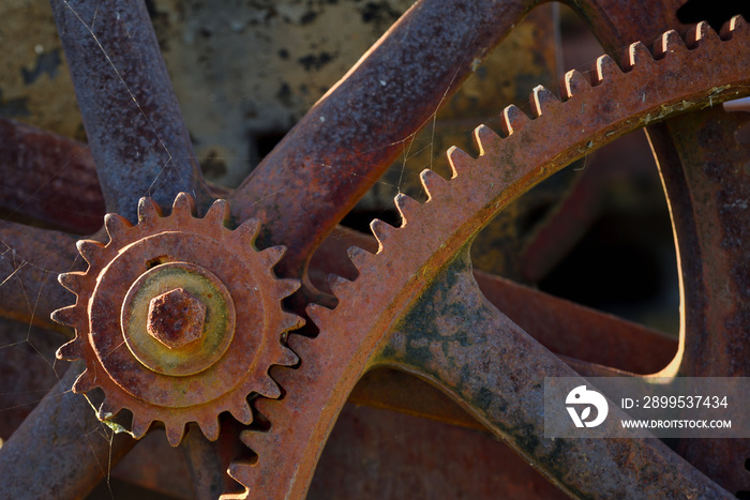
Input: Estimate the circular gear center at x=178, y=319's real width, not how big it looks in the image.
Output: around 2.2 inches
Input: Report the depth value at the small rusty gear at x=179, y=317.
Output: around 19.4 inches
Input: Judging by the image, how wide do you think the hexagonal nut at x=176, y=318 is?
Output: around 1.1 inches
Input: Determine whether the small rusty gear at x=179, y=317 is narrower than 10 inches. (Y/N)
Output: Y
